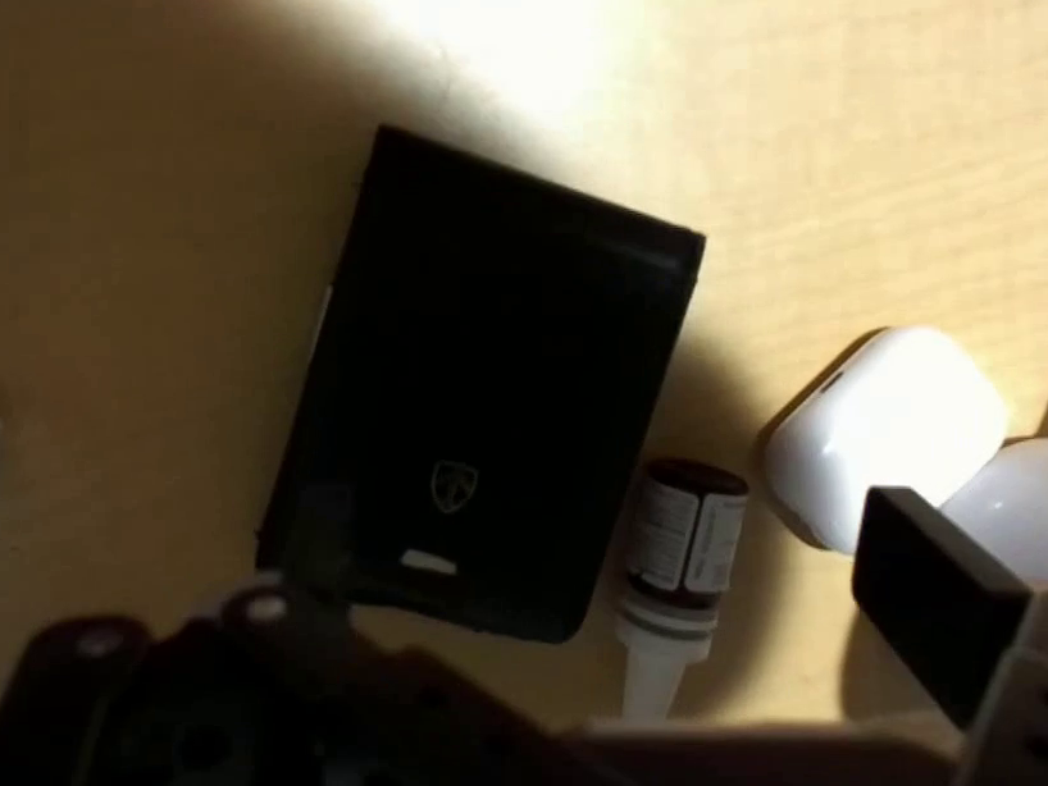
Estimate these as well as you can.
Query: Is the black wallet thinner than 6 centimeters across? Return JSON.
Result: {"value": false}
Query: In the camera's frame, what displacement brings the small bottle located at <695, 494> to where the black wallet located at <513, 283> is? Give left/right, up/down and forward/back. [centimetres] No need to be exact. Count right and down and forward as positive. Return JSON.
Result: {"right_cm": -5, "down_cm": -5, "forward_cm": -2}
